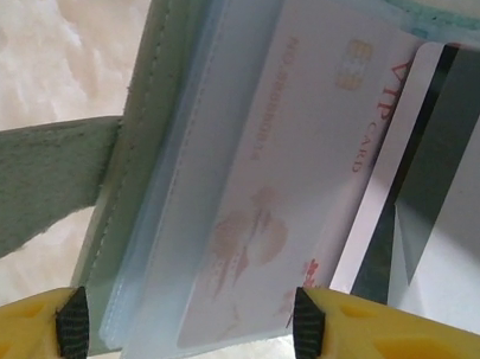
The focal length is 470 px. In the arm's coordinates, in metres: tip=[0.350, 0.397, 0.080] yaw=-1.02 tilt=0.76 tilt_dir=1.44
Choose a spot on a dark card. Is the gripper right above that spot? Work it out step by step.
Dark card: pixel (426, 153)
Where the gripper would land: (242, 283)
Gap right in the picture: about 0.034 m
Gap up in the picture: about 0.030 m
Picture right, in the arm's axes = (cos(yaw), sin(yaw)) = (cos(-1.02), sin(-1.02)) = (0.523, -0.852)
Picture up, in the arm's axes = (-sin(yaw), cos(yaw)) = (0.852, 0.523)
Move = gap right * picture right + gap up * picture up = 0.034 * (0.523, -0.852) + 0.030 * (0.852, 0.523) = (0.043, -0.013) m
New position = tip + move = (0.350, 0.397) + (0.043, -0.013) = (0.393, 0.384) m
Distance to move = sqrt(0.043^2 + (-0.013)^2) = 0.045 m
Lined up (within 0.02 m)? 0.045 >= 0.02, so no
